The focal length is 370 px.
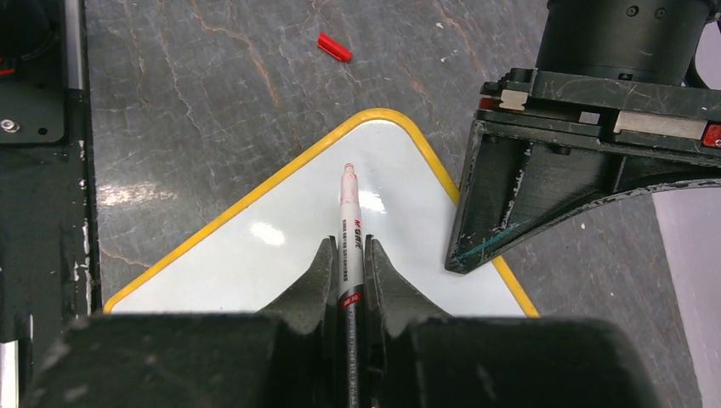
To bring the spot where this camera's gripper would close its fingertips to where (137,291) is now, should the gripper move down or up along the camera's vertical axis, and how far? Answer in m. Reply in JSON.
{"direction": "down", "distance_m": 0.045}

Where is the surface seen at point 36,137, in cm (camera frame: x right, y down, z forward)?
(-26.6, -5.6, 30.0)

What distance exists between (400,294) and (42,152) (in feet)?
1.18

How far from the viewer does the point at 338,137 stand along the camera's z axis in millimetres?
207

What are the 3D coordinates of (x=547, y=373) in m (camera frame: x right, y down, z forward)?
(0.016, 0.014, 0.030)

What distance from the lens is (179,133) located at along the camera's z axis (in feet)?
1.13

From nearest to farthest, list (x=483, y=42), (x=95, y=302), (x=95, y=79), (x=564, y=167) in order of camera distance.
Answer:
(x=564, y=167)
(x=95, y=302)
(x=95, y=79)
(x=483, y=42)

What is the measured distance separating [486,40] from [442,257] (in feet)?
1.29

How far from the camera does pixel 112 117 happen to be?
0.33 meters

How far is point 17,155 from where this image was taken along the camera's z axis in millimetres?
300

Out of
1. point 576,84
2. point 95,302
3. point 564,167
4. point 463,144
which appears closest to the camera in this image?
point 576,84

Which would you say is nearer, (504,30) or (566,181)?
(566,181)

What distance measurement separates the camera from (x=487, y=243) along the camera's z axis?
0.18m

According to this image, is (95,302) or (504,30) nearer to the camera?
(95,302)

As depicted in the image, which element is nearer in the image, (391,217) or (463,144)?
(391,217)

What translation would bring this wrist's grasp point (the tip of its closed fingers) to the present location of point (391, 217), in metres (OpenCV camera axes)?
(0.020, -0.010, 0.059)

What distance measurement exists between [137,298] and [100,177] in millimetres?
125

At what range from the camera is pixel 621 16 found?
0.14 m

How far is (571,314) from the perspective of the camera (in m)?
0.46

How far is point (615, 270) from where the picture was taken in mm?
494

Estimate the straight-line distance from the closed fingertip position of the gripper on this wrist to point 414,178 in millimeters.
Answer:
70

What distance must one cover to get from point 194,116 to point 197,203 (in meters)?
0.09

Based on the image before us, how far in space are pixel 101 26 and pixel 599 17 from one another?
0.40 meters

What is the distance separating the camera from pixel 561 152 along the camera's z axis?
6.24 inches

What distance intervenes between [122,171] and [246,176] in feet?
0.35

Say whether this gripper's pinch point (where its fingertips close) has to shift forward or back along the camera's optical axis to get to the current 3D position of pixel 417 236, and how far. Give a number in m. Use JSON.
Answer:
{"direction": "forward", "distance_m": 0.058}

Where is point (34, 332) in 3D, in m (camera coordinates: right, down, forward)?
(-0.255, 0.100, 0.287)
